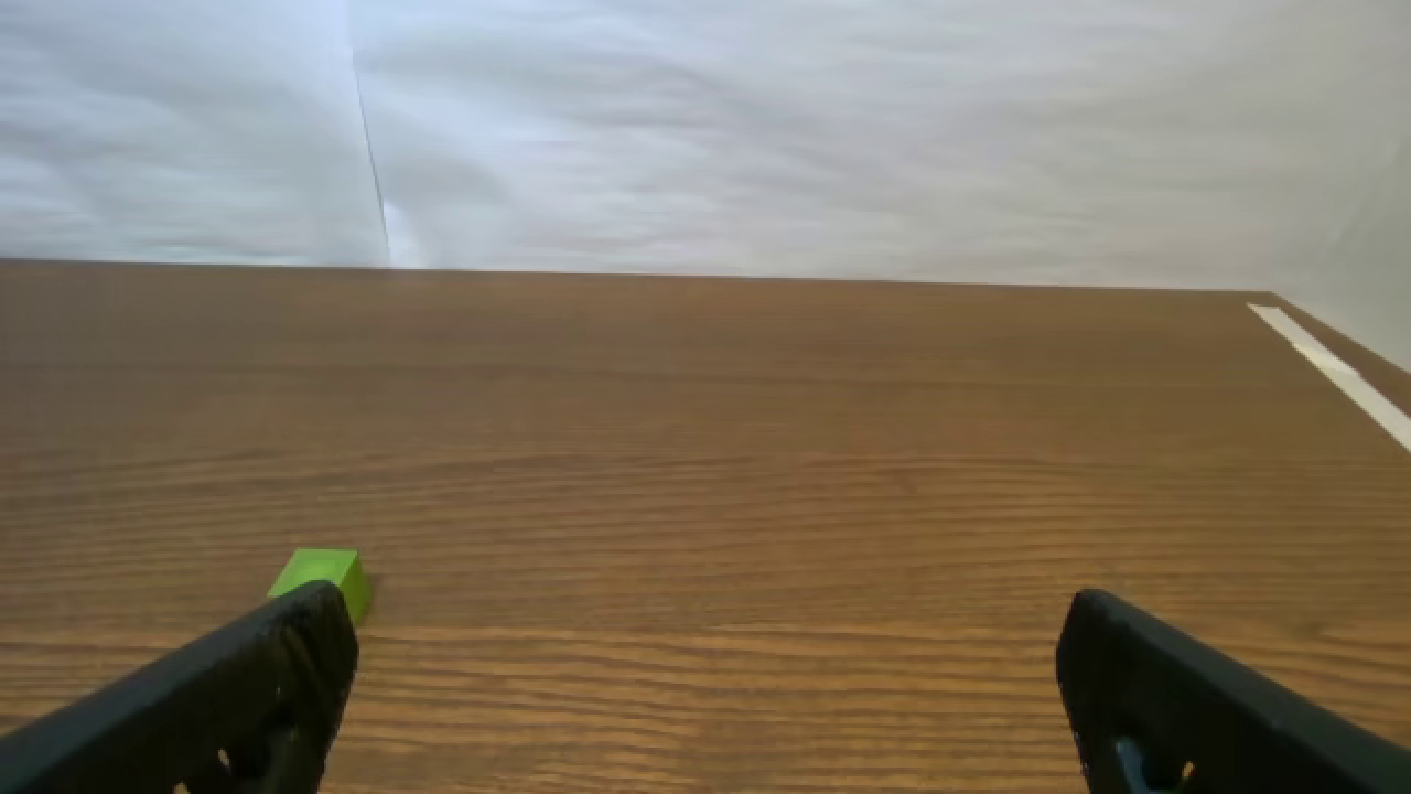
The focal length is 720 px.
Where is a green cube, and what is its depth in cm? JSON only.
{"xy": [316, 563], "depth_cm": 30.0}
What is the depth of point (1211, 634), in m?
0.323
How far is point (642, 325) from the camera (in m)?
0.560
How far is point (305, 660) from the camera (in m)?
0.087
